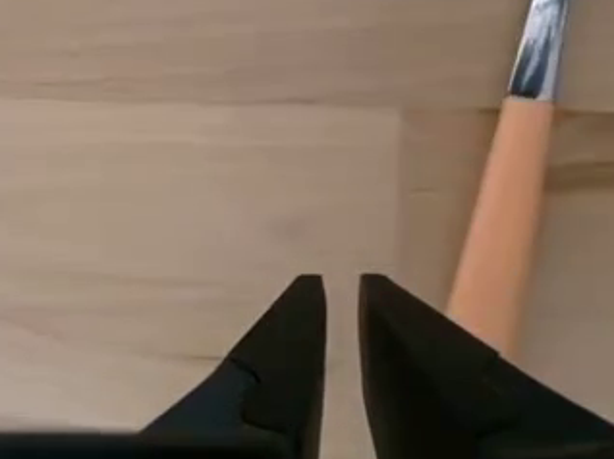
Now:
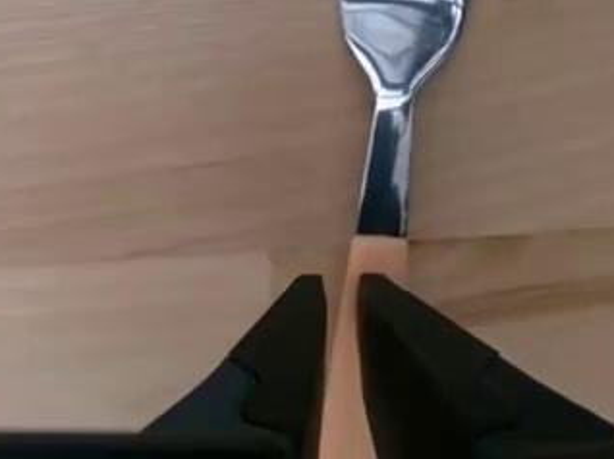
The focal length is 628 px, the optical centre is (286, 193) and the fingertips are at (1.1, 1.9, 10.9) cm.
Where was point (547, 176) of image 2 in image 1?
out of view
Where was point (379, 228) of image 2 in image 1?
[527, 94]
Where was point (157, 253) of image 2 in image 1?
[321, 102]
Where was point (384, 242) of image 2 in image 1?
[527, 106]
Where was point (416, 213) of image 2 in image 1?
[562, 82]
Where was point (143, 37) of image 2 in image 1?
out of view
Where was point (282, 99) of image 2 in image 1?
out of view
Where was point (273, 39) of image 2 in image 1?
out of view
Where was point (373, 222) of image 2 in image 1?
[521, 90]
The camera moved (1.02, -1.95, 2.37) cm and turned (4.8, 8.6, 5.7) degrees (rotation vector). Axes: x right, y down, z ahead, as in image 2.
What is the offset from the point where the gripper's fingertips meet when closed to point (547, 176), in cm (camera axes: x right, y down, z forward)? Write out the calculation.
In image 1: out of view, so can't triangulate
Depth ≈ 11.5 cm
Right of the camera = (x − centre x) × depth ÷ focal length = (547 − 286) × 11.5 ÷ 628 = 4.8 cm
Down from the camera = (y − centre y) × depth ÷ focal length = (176 − 193) × 11.5 ÷ 628 = -0.3 cm
From the fingertips = (right, down, depth) − fingertips = (4.8, -0.3, 11.5) − (1.1, 1.9, 10.9) = (3.7, -2.2, 0.6) cm
Between the fingers? no
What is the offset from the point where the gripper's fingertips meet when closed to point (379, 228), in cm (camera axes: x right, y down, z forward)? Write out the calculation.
In image 1: (527, 94)
Lens distortion: small
Without the rotation = (527, 94) rotated by (-4.8, -8.6, -5.7) degrees = (414, 133)
Parallax in y = 133 − 228 = -95 px
Pixels from centre = 133 − 193 = -60 px
Depth = (focal length × move down − pixels from centre × move ahead) ÷ parallax = (628 × (-1.95) − (-60) × 2.37) ÷ (-95) = (-1224.6 − (-142.2)) ÷ (-95) = -1082.4 ÷ (-95) = 11.4 cm
Right of the camera = (x − centre x) × depth ÷ focal length = (379 − 286) × 11.4 ÷ 628 = 1.7 cm
Down from the camera = (y − centre y) × depth ÷ focal length = (228 − 193) × 11.4 ÷ 628 = 0.6 cm
From the fingertips = (right, down, depth) − fingertips = (1.7, 0.6, 11.4) − (1.1, 1.9, 10.9) = (0.6, -1.3, 0.5) cm
Between the fingers? maybe
